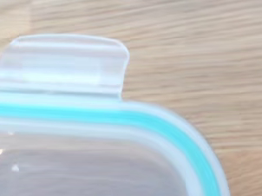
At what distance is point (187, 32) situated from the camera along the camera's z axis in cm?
24.0

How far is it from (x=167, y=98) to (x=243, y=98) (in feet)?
0.111

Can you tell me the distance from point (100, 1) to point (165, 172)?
87 mm

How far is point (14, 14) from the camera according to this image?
0.256 meters

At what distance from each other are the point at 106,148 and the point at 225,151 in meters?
0.053

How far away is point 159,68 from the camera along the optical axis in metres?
0.241

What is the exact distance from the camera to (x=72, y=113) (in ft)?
0.763

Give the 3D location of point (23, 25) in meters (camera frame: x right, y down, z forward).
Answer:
(-0.053, -0.035, 0.254)

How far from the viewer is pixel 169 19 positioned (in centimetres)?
24.2

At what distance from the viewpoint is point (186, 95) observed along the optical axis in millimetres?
237

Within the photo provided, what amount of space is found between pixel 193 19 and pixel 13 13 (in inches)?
3.47

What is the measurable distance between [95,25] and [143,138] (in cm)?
6.0

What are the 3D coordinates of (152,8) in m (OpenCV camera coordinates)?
(0.010, -0.042, 0.244)

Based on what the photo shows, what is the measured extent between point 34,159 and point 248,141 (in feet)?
0.317

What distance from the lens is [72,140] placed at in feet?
0.774

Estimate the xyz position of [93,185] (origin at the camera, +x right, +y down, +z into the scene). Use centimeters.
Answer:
(-1.7, 3.9, 23.3)

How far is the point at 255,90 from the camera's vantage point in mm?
233

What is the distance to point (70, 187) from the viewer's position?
235mm
